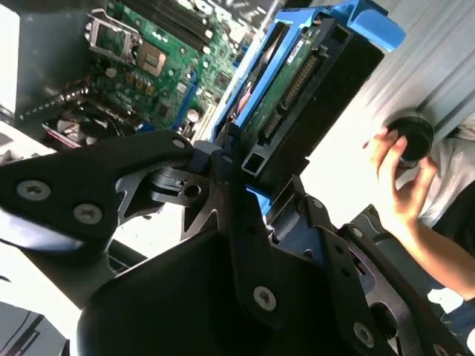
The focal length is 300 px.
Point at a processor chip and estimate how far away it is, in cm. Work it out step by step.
Pixel: (152, 58)
Edges: (140, 52), (163, 66)
Apparent size = √((163 − 140)² + (66 − 52)²) = 27 px
Actual size ≈ 4.0 cm
Distance = focal length × actual size / apparent size = 300 × 4.0 / 27 = 44.4 cm
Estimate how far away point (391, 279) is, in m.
0.10
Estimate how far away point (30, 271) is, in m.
0.06
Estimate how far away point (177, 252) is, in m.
0.07
